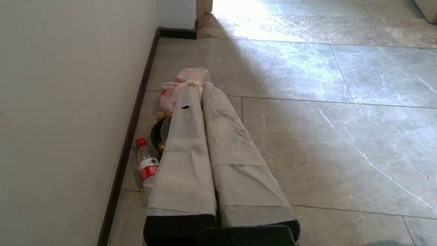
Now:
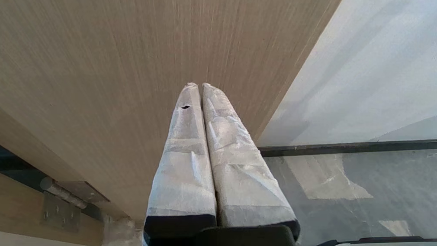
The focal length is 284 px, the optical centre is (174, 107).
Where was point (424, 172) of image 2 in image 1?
[323, 200]
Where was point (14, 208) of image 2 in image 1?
out of view
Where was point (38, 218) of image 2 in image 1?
out of view
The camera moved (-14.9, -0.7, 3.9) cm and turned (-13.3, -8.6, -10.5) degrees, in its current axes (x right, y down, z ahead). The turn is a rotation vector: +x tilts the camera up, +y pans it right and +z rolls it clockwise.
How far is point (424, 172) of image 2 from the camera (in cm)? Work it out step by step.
Match in image 1: (323, 200)
Lens distortion: small
Corrected for the turn = (323, 200) rotated by (13.3, 8.6, 10.5) degrees = (356, 166)
Disparity in x = 356 − 424 = -68 px
Pixels from centre = 356 − 174 = 182 px
Depth = (focal length × move right − pixels from centre × move ahead) ÷ disparity = (284 × (-14.9) − 182 × 3.9) ÷ (-68) = (-4231.6 − 709.8) ÷ (-68) = -4941.4 ÷ (-68) = 72.7 cm
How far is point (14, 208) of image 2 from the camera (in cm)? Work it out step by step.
Match in image 1: out of view, so can't triangulate
Estimated depth ≈ 33.4 cm
